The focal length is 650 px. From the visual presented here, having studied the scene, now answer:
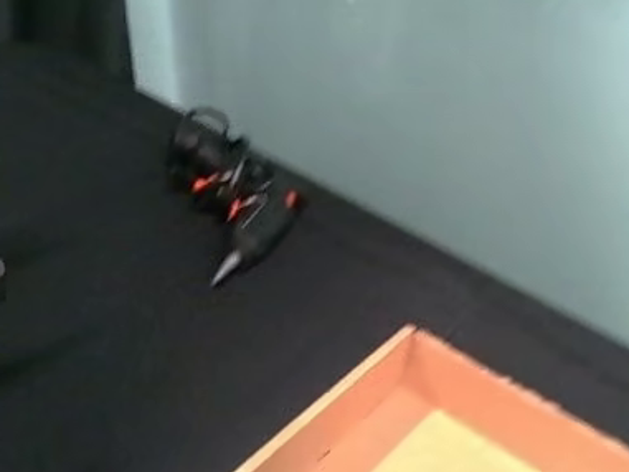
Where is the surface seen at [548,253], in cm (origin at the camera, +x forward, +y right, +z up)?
(73.0, 26.5, -2.0)

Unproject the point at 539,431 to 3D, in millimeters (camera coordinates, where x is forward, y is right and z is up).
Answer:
(309, 110, -96)

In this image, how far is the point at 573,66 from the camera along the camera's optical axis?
641mm

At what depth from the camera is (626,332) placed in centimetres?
70.0

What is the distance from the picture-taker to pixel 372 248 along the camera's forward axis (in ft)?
1.531

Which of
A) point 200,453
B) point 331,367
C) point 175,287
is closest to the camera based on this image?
point 200,453

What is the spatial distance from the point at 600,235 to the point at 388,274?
1.137ft

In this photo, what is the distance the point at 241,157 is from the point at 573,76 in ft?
1.212

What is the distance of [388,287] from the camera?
17.00 inches

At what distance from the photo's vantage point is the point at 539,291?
0.758 meters

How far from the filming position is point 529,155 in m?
0.706

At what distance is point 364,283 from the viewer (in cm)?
43.3

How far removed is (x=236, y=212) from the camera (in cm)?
45.2

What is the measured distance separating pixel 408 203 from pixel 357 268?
1.354 ft

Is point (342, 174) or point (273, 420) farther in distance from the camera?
point (342, 174)

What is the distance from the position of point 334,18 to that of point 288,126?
0.580 ft

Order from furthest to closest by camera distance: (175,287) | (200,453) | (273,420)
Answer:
(175,287) > (273,420) > (200,453)

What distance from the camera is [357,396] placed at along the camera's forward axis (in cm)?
31.3

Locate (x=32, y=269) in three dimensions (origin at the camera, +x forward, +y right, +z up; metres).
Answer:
(0.406, -0.175, -0.021)

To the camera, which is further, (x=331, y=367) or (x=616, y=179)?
(x=616, y=179)

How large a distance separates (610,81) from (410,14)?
235 millimetres

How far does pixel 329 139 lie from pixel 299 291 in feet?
1.662
